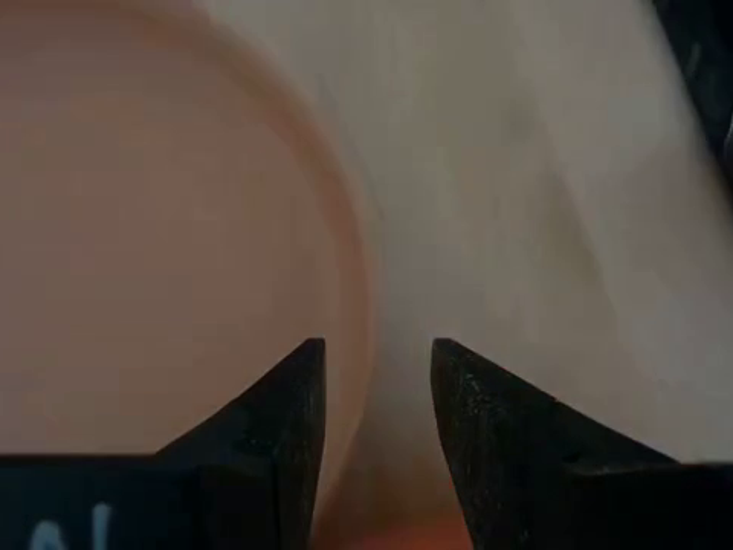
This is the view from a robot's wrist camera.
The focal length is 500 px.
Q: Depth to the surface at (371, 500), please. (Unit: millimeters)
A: 145 mm
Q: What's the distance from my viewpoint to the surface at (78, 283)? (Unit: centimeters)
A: 13.9 cm
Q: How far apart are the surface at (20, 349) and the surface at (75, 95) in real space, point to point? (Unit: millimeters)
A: 78 mm
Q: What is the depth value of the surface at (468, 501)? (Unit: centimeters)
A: 8.6 cm
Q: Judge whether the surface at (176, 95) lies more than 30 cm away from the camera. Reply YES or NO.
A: NO
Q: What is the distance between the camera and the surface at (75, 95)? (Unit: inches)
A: 5.8 in
